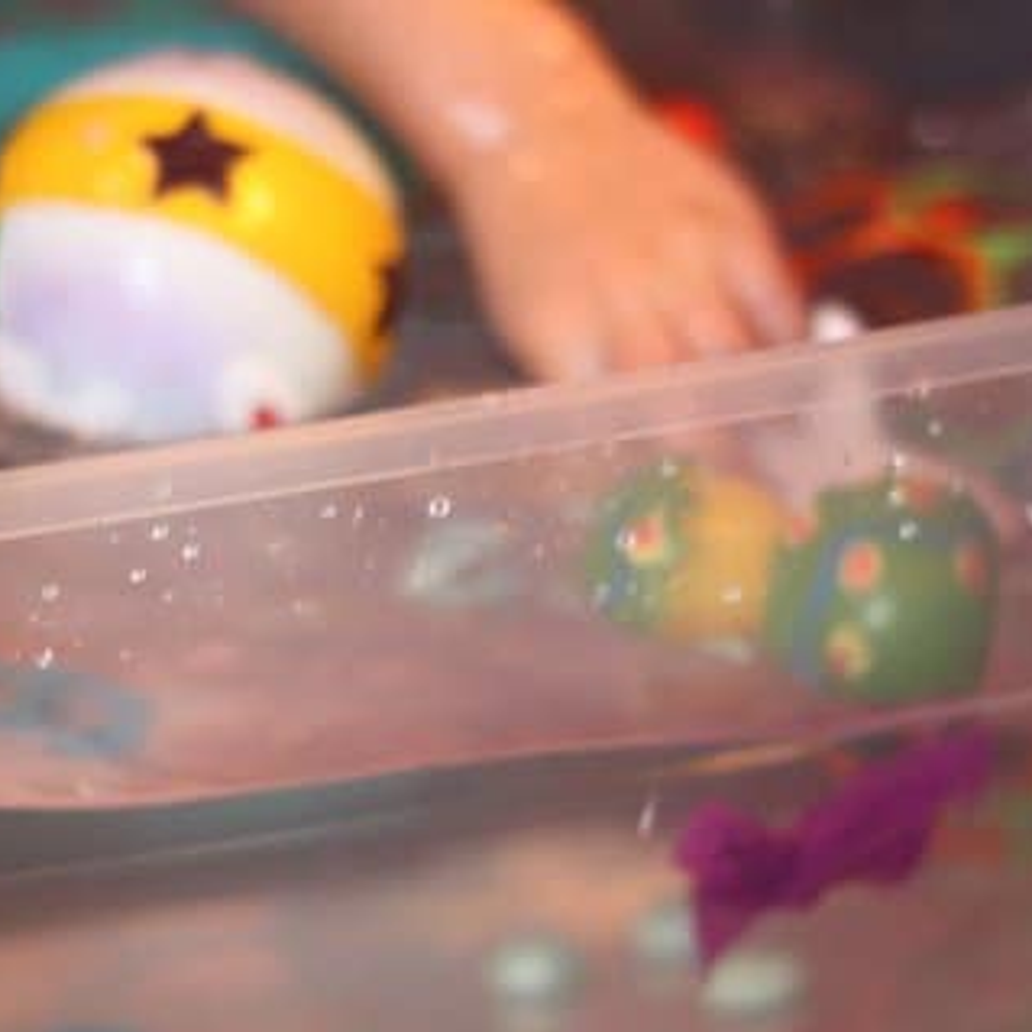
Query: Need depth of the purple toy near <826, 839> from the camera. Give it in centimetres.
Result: 94.2
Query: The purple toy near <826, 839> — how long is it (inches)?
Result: 3.0
